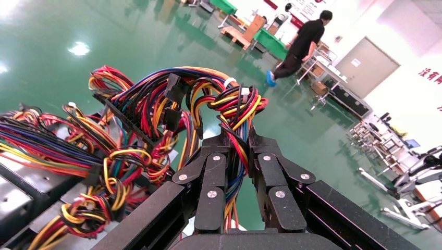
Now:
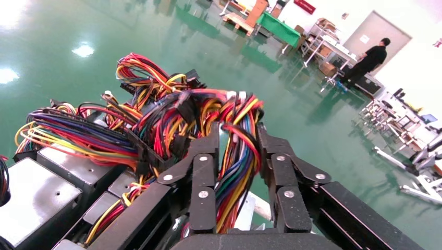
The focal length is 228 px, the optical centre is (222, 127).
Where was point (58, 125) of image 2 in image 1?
[12, 135]
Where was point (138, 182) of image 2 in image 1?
[86, 193]
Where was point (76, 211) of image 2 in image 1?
[25, 218]
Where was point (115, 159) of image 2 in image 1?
[68, 170]
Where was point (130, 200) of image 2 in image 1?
[69, 212]
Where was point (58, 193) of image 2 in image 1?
[5, 199]
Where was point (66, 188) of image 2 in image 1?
[15, 195]
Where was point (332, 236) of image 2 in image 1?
on the gripper
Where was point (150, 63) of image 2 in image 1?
[122, 76]
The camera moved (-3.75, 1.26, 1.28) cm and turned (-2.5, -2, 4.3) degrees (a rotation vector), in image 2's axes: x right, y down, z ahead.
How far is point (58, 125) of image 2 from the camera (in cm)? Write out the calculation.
Same point in image 1: (12, 135)
Lens distortion: small
Without the rotation = (12, 135) rotated by (2.5, 2, -4.3) degrees = (27, 140)
Parallax in x = 27 - 58 = -31 px
Pixels from centre = 27 - 222 = -195 px
Depth = (focal length * move right - pixels from centre * move ahead) / parallax = (228 * (-3.75) - (-195) * 1.28) / (-31) = (-855 - (-249.6)) / (-31) = -605.4 / (-31) = 19.5 cm
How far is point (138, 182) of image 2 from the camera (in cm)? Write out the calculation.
Same point in image 1: (86, 193)
Lens distortion: small
Without the rotation = (86, 193) rotated by (2.5, 2, -4.3) degrees = (103, 191)
Parallax in x = 103 - 138 = -35 px
Pixels from centre = 103 - 222 = -119 px
Depth = (focal length * move right - pixels from centre * move ahead) / parallax = (228 * (-3.75) - (-119) * 1.28) / (-35) = (-855 - (-152.32)) / (-35) = -702.68 / (-35) = 20.1 cm
